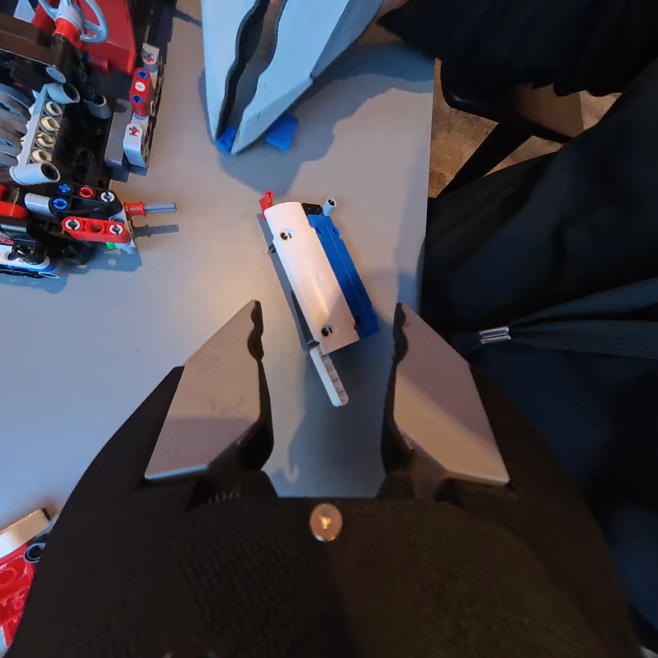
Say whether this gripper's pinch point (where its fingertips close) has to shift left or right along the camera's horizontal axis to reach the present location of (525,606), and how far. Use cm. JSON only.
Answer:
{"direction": "right", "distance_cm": 2.9}

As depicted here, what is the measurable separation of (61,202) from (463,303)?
222 millimetres

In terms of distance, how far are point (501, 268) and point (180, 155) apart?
213 mm

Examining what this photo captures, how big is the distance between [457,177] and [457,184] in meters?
0.01

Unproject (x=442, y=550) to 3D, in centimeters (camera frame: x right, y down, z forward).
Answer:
(1.9, 3.7, 4.6)

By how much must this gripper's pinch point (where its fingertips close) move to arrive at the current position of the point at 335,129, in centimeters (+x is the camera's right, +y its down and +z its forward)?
(0.5, -14.2, 6.5)

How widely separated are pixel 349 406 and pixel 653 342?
0.15 m

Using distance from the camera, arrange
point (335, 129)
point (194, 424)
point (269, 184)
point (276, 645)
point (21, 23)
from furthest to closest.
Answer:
point (335, 129) → point (269, 184) → point (21, 23) → point (194, 424) → point (276, 645)

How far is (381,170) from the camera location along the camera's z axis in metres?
0.23

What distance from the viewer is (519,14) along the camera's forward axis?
8.62 inches

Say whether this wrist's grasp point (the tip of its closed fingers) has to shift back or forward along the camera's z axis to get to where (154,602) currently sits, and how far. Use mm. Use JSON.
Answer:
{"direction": "back", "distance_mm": 111}

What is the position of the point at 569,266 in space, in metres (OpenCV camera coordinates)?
(0.133, -0.035, 0.153)

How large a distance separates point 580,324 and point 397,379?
0.12 m

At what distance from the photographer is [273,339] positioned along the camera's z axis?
0.574 ft

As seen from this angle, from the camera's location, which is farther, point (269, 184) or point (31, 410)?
point (269, 184)

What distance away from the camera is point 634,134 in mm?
149

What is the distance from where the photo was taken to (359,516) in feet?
0.17

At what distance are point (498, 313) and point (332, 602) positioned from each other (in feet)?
0.57

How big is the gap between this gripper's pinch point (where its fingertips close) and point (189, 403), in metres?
0.09

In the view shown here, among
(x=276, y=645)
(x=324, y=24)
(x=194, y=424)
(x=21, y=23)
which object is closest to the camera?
(x=276, y=645)

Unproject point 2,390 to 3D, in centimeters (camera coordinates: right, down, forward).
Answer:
(-14.9, 2.8, 12.6)

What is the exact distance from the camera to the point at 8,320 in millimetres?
131

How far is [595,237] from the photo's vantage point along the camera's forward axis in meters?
0.15

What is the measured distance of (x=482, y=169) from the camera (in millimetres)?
482

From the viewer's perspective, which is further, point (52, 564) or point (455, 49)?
point (455, 49)

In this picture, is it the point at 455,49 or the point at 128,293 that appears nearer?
the point at 128,293

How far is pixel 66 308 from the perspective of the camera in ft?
0.46
